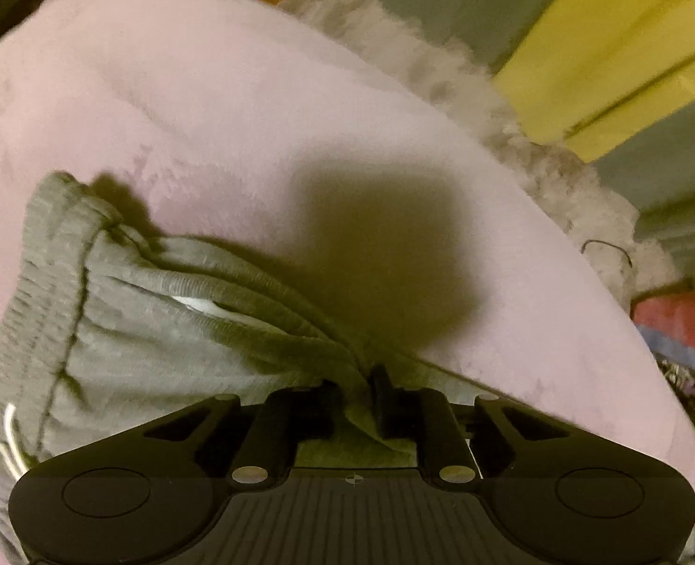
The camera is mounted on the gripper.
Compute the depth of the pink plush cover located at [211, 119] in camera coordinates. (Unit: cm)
18.8 cm
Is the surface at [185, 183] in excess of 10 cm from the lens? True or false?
true
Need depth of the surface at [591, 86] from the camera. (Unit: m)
0.522 m
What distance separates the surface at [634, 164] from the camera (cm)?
60.9 cm
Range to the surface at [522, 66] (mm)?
617 mm
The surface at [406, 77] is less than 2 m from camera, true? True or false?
true
